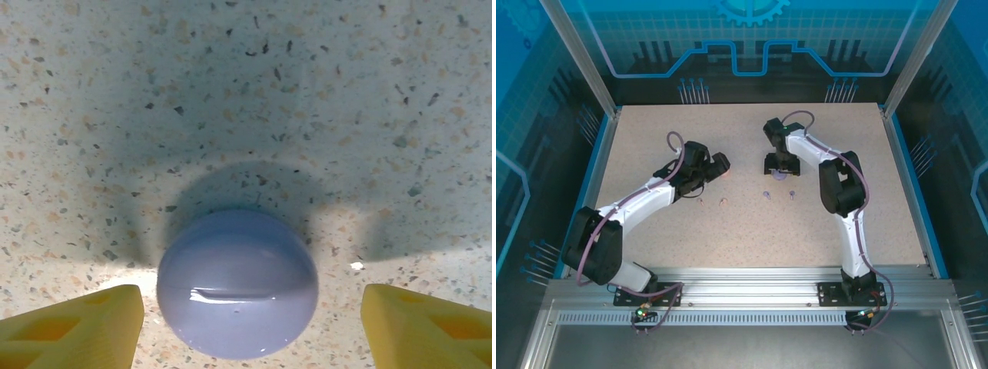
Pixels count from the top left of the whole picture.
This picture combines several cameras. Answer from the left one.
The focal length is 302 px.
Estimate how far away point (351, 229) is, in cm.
9.9
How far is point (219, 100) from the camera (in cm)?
8.6
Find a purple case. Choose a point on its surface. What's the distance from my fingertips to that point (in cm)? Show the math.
Where the fingertips would meet: pixel (251, 298), depth ≈ 9.3 cm
Purple case: pixel (239, 285), depth ≈ 8.4 cm
Ahead = object depth - fingertip depth = 8.4 - 9.3 = -0.9 cm
Right of the fingertips ≈ -0.4 cm
Down from the fingertips ≈ -0.7 cm
Straight-line distance = √(ahead² + right² + down²) = √((-0.9)² + (-0.4)² + (-0.7)²) = 1.2 cm
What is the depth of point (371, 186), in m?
0.09
